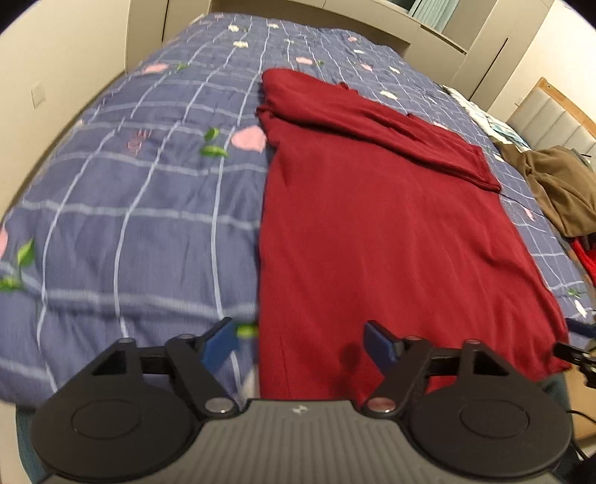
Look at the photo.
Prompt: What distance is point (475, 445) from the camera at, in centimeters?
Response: 4 centimeters

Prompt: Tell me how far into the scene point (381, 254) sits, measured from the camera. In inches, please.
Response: 8 inches

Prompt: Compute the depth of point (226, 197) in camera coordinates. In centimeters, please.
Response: 21 centimeters

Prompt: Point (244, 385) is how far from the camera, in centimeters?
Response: 13 centimeters

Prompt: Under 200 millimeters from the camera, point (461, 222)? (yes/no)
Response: No

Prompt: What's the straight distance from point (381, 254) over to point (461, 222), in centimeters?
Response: 14 centimeters

